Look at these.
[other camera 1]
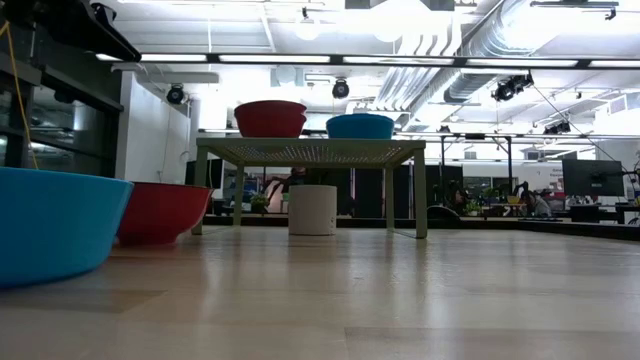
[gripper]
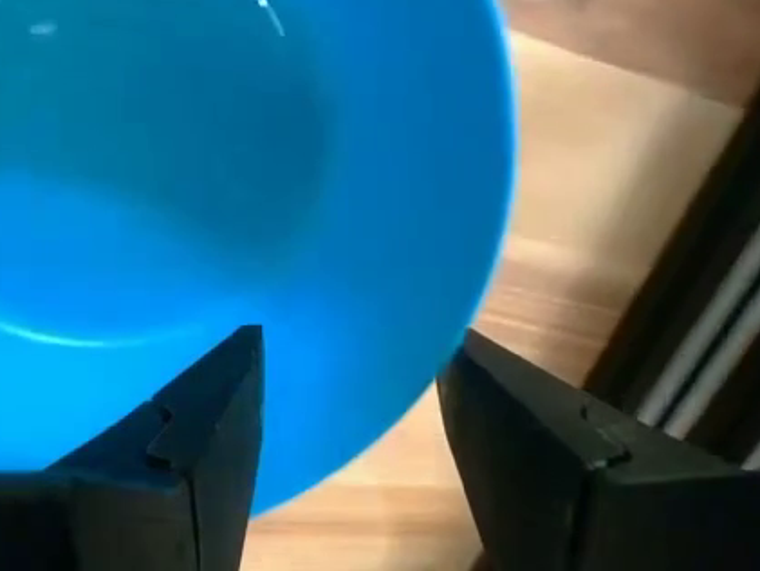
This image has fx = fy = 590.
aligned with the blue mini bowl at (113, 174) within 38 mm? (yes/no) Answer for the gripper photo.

no

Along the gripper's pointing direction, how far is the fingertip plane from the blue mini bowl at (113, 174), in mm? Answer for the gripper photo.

36 mm

